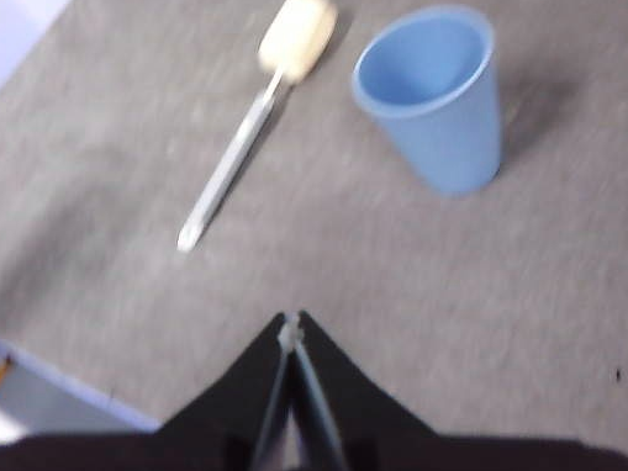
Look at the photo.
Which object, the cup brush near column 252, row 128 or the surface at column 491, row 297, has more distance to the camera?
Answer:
the cup brush near column 252, row 128
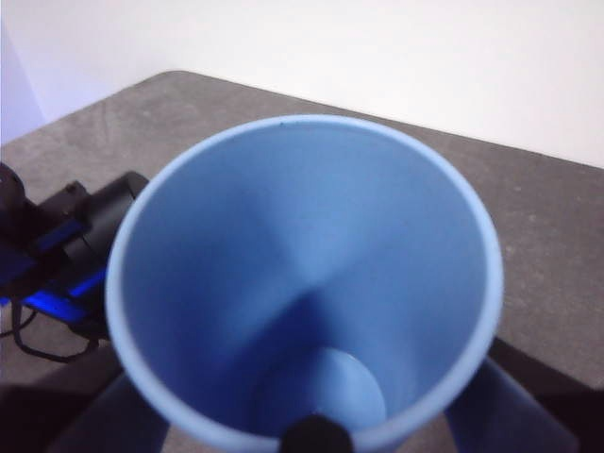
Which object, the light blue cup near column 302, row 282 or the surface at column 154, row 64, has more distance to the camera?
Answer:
the surface at column 154, row 64
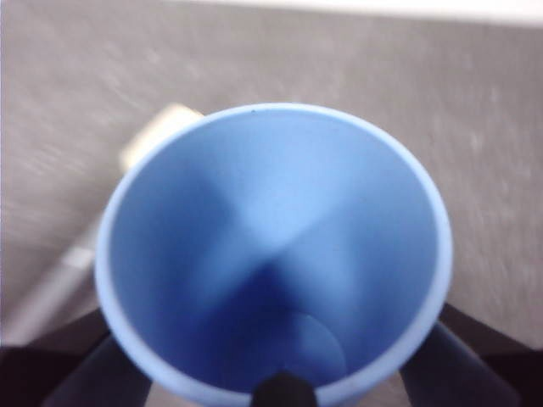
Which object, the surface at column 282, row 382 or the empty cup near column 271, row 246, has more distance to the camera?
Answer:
the empty cup near column 271, row 246
